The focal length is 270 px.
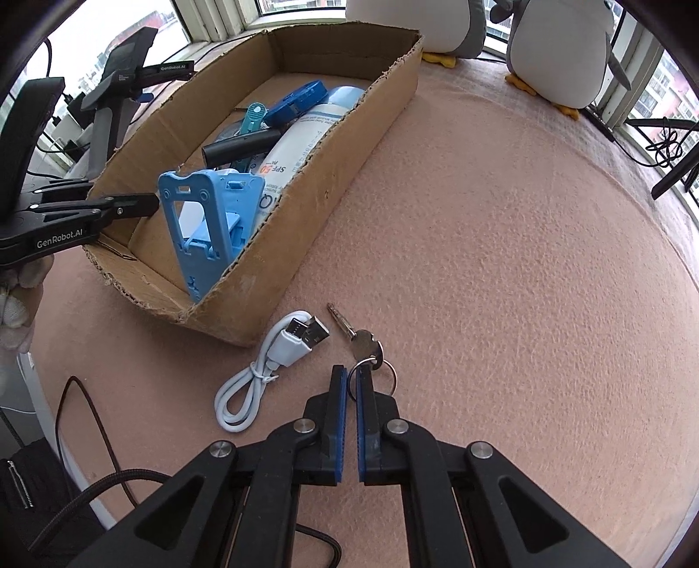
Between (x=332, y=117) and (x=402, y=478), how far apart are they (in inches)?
7.02

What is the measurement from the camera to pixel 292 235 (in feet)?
0.37

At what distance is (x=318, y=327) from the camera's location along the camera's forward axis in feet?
0.42

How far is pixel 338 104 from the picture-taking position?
138 millimetres

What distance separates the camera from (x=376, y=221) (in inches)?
6.09

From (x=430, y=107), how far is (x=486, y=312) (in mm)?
182

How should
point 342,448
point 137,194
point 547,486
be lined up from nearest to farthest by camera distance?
1. point 342,448
2. point 547,486
3. point 137,194

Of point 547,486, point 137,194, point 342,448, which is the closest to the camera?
point 342,448

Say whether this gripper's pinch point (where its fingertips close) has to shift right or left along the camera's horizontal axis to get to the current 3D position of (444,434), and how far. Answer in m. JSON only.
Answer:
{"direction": "right", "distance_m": 0.047}

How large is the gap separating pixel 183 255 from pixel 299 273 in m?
0.07

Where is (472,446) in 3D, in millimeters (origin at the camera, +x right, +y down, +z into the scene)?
(36, 43, 66)

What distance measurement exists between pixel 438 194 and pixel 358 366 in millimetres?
117

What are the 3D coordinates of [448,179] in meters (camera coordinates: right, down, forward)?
(0.066, -0.083, 0.160)

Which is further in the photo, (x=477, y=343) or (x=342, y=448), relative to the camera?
(x=477, y=343)

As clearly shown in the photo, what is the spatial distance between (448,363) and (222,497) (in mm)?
118

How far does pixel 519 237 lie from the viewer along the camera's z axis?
0.480 ft

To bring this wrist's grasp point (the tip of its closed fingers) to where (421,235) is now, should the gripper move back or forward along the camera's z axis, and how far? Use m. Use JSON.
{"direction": "forward", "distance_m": 0.021}

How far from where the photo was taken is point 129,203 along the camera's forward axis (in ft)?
0.45

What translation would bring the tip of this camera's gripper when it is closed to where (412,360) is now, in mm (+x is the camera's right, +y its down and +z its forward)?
(30, -8, 4)

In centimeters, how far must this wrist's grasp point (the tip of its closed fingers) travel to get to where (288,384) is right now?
3.5

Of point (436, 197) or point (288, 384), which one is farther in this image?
point (436, 197)

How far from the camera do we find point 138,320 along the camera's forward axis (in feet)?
0.50

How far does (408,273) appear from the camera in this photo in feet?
0.48

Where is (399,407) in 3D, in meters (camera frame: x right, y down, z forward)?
(0.024, 0.052, 0.128)

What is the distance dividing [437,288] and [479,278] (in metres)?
0.03

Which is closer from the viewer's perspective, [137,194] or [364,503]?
[364,503]

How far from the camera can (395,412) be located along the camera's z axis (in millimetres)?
89
